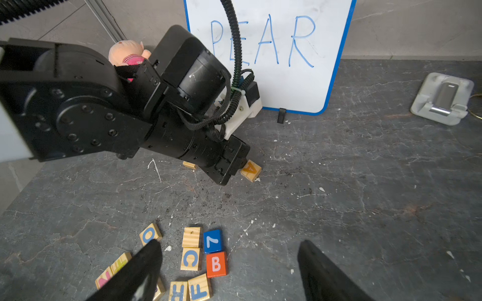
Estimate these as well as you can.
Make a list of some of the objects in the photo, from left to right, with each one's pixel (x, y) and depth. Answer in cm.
wooden letter block: [103, 279], 28.5 cm
pink plush doll: [128, 52], 57.3 cm
wooden letter block: [152, 232], 30.6 cm
wooden letter block: [190, 259], 27.1 cm
wooden letter block: [191, 235], 28.8 cm
blue number block: [213, 240], 27.6 cm
wooden letter block: [217, 262], 26.0 cm
whiteboard: [293, 49], 30.4 cm

